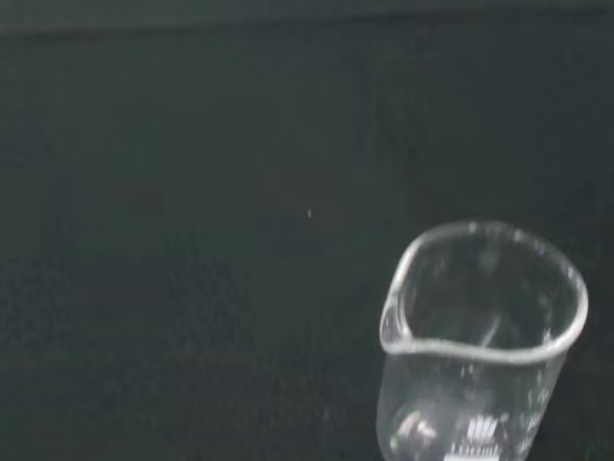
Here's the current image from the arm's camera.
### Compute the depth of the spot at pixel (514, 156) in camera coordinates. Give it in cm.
Approx. 41 cm.

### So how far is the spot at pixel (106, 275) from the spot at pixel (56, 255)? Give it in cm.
Approx. 2 cm.

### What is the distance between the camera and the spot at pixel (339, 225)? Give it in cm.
Approx. 37 cm.

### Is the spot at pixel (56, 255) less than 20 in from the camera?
Yes.

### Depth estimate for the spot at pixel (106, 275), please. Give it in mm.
Approx. 343 mm.

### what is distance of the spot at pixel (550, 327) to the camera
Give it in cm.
Approx. 26 cm.

